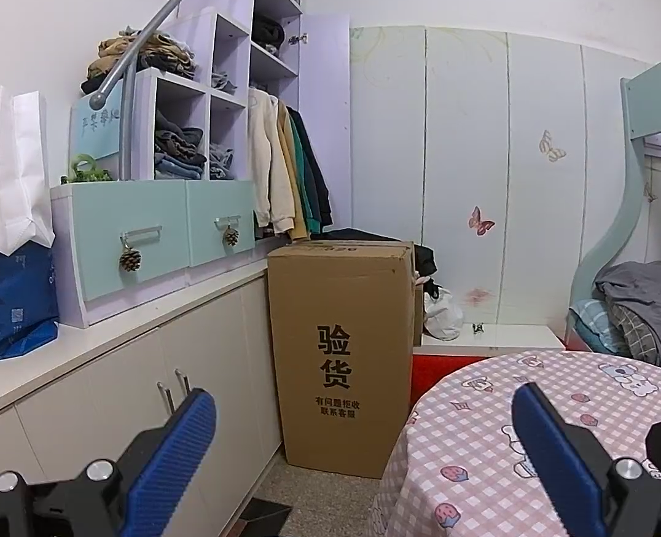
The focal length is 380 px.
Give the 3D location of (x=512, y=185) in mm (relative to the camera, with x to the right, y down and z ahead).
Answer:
(825, -388, 1561)

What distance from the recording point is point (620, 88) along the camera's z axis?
1294mm

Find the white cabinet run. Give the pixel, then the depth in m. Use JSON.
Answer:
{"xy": [212, 359], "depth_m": 0.927}

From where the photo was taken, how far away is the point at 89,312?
665 millimetres

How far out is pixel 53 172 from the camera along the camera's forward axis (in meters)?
0.838

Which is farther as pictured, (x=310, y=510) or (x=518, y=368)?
(x=310, y=510)

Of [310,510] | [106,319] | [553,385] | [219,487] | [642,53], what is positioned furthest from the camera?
[642,53]

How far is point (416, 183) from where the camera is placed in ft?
5.514

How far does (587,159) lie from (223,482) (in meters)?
1.955

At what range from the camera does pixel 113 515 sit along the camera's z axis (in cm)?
5.6

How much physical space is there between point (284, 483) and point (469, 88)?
6.026 ft

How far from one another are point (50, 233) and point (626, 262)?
2146 millimetres

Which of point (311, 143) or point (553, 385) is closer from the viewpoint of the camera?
point (553, 385)

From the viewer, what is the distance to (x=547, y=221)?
1.541 metres

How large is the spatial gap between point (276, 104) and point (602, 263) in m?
1.609

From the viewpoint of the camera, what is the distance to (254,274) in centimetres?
114.9

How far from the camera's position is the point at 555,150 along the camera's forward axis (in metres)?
1.468

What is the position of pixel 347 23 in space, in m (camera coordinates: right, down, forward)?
(0.057, -1.190, 1.554)
